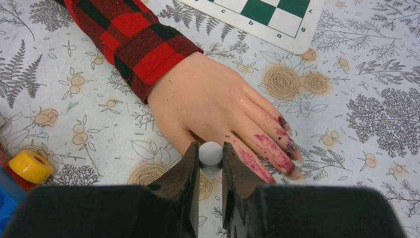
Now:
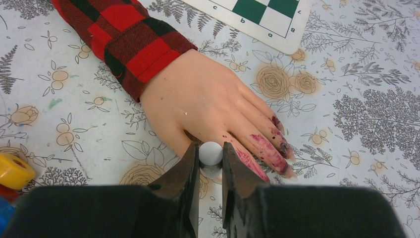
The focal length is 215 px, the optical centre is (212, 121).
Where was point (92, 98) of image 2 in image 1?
[105, 101]
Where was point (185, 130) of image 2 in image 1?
[190, 130]
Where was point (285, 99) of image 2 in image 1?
[294, 99]
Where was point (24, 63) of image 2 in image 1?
[47, 70]
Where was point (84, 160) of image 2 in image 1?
[97, 159]
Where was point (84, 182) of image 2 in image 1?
[96, 179]
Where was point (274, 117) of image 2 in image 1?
[280, 117]
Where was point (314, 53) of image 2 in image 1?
[326, 52]
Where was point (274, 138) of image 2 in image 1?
[279, 138]
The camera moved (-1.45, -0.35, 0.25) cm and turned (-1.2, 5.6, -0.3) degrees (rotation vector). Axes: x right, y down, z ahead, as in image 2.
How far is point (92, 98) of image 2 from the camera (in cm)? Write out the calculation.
In image 1: (105, 101)
Lens distortion: small
Corrected for the turn = (105, 101) rotated by (1.2, -5.6, 0.3) degrees = (77, 95)
Disparity in x = 77 - 92 = -15 px
Pixels from centre = 77 - 212 = -135 px
Depth = (focal length × move right - pixels from centre × move ahead) / disparity = (215 × (-1.45) - (-135) × 0.25) / (-15) = (-311.75 - (-33.75)) / (-15) = -278 / (-15) = 18.5 cm
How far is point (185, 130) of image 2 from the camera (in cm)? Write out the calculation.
In image 1: (190, 130)
Lens distortion: small
Corrected for the turn = (190, 130) rotated by (1.2, -5.6, 0.3) degrees = (168, 125)
Disparity in x = 168 - 185 = -17 px
Pixels from centre = 168 - 212 = -44 px
Depth = (focal length × move right - pixels from centre × move ahead) / disparity = (215 × (-1.45) - (-44) × 0.25) / (-17) = (-311.75 - (-11)) / (-17) = -300.75 / (-17) = 17.7 cm
